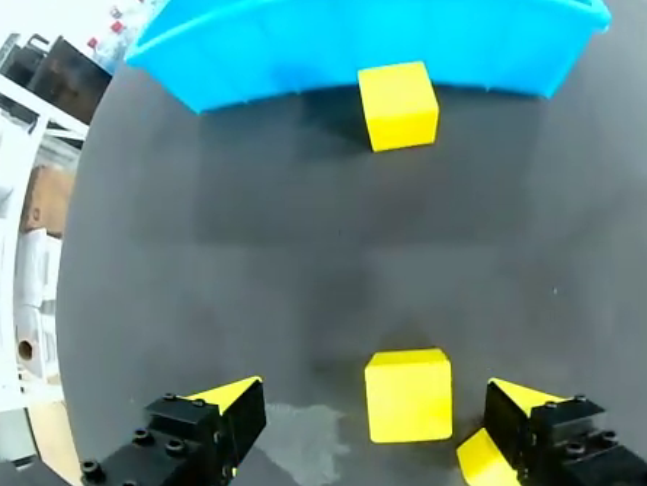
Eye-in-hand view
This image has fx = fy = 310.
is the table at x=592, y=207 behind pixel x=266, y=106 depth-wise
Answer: no
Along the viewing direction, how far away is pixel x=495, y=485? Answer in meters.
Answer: 0.08
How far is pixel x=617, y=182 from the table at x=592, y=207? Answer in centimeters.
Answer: 3
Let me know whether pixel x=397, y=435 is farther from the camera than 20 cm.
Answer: no
